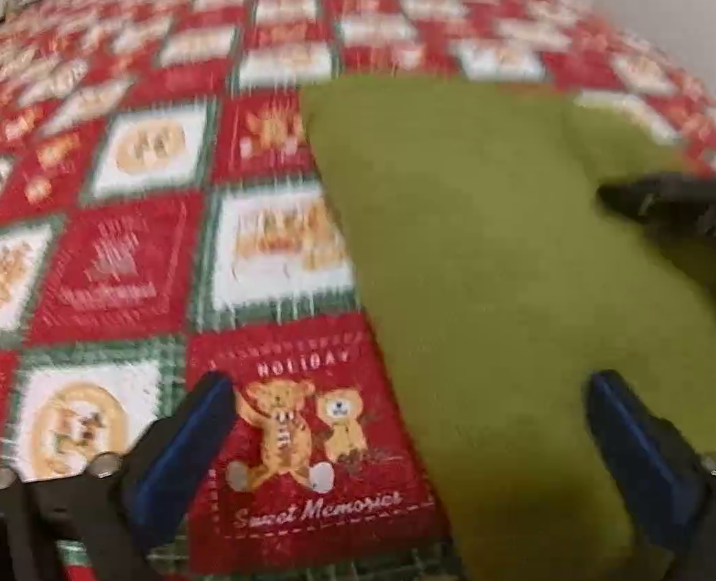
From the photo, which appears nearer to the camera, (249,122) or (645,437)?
(645,437)

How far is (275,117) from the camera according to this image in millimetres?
254

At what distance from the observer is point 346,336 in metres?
0.162

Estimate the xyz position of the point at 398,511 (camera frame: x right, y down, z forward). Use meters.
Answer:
(0.011, 0.071, 0.121)

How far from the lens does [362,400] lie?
14.6 centimetres

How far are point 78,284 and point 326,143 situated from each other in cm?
15.1

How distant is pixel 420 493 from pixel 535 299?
83 millimetres

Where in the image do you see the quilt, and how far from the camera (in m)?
[94,226], 0.202 m

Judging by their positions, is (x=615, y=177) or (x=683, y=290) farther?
(x=615, y=177)

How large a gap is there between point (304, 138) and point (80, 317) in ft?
0.525

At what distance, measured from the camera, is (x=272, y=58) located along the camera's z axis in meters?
0.311

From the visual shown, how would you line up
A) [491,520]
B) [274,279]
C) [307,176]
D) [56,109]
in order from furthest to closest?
[56,109] > [307,176] > [274,279] > [491,520]

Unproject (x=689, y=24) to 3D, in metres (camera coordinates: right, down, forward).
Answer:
(1.132, -0.911, 0.895)

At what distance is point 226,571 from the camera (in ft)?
0.346

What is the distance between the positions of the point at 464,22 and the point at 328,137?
1.029ft

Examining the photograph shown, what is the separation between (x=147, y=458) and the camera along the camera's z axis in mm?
75

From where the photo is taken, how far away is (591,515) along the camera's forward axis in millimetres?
103

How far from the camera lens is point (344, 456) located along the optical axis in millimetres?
133

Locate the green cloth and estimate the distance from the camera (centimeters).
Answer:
(486, 268), 15.9 centimeters
